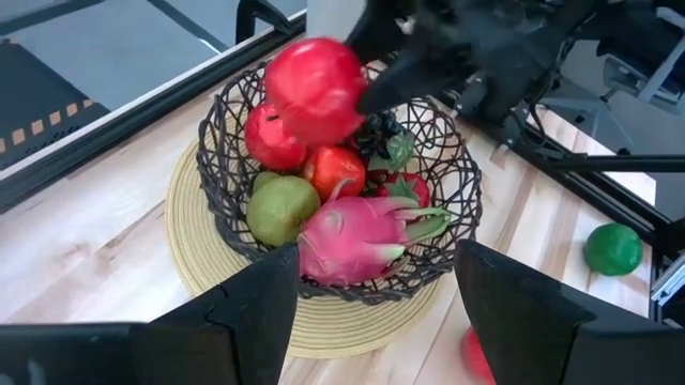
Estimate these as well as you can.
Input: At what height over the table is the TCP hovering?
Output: approx. 29.6 cm
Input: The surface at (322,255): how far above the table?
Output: approx. 10.0 cm
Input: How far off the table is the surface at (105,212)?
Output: approx. 0.0 cm
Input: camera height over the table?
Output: approx. 39.3 cm
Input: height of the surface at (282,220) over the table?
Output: approx. 7.4 cm
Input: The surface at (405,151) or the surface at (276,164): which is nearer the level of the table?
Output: the surface at (276,164)
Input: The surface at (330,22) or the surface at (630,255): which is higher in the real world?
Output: the surface at (330,22)
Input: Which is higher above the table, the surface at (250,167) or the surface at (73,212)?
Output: the surface at (250,167)
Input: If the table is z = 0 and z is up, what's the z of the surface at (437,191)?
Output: approx. 4.9 cm
